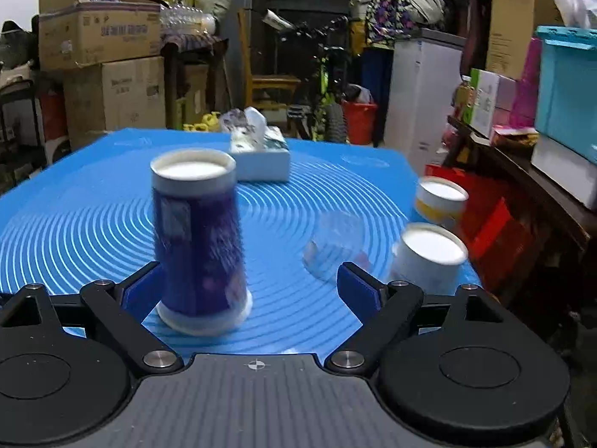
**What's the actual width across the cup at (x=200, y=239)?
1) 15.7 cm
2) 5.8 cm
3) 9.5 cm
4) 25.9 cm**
2)

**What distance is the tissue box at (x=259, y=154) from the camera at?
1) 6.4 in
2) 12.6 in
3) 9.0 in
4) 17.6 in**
4)

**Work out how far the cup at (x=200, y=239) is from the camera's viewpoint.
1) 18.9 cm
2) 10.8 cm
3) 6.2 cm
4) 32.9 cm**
1)

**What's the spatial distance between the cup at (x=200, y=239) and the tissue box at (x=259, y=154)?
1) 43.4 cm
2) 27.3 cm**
2)

